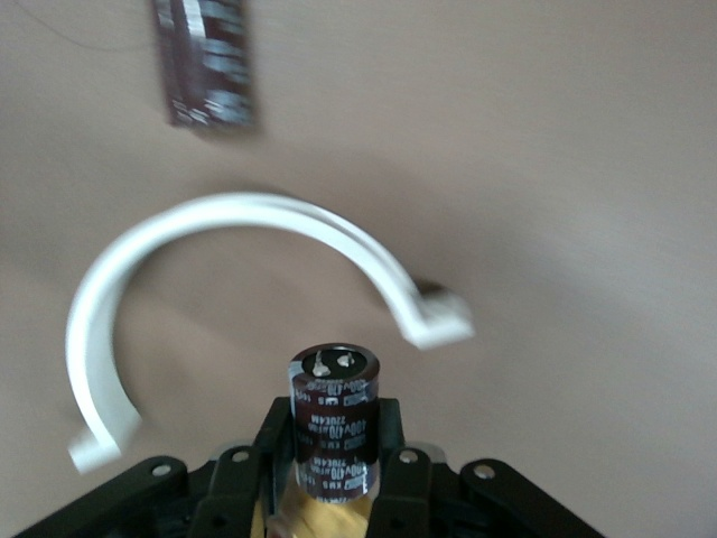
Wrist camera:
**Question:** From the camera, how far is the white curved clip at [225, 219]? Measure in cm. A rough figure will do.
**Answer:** 18 centimetres

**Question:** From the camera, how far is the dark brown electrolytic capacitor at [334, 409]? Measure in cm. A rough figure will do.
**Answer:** 13 centimetres

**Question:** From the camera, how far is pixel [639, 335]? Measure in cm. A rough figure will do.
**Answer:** 22 centimetres

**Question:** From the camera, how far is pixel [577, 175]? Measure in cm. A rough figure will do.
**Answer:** 19 centimetres

